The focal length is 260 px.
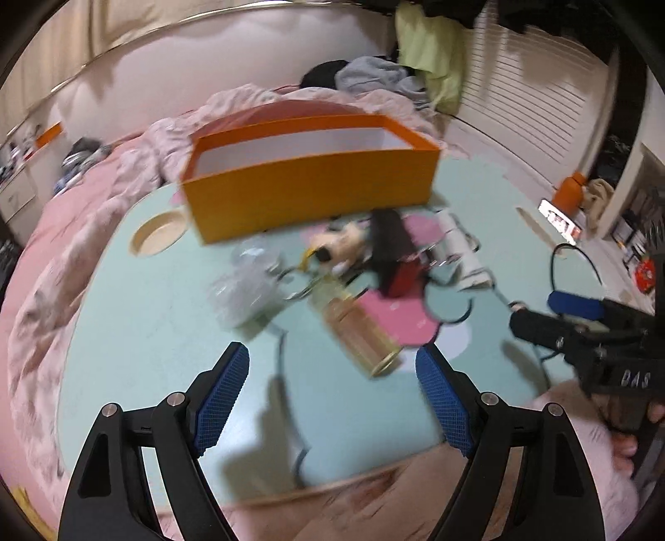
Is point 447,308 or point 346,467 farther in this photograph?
point 447,308

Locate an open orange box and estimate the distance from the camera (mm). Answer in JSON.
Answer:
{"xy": [308, 187], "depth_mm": 203}

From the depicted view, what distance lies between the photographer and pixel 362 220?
0.24 meters

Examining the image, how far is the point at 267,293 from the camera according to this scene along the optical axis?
159 millimetres

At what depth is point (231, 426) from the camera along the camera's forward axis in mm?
118

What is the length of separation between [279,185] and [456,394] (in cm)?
18.5

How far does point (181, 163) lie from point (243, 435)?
1.885 ft

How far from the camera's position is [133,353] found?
141mm

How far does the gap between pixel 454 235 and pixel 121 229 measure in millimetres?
373

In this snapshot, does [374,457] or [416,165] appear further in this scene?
[416,165]

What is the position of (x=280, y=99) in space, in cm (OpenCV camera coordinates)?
(-18.0, -64.0, 73.7)

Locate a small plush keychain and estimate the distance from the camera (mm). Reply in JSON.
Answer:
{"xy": [337, 246], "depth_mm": 168}

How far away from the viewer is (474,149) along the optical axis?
74.7cm

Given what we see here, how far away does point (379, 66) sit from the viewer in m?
0.84

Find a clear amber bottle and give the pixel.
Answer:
[358,329]

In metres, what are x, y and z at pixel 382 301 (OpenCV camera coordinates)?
(0.036, 0.016, 0.176)

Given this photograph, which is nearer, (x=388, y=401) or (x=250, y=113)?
(x=388, y=401)

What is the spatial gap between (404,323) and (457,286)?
0.196 feet

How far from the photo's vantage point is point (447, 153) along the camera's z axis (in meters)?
0.55

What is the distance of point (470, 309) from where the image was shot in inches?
6.72
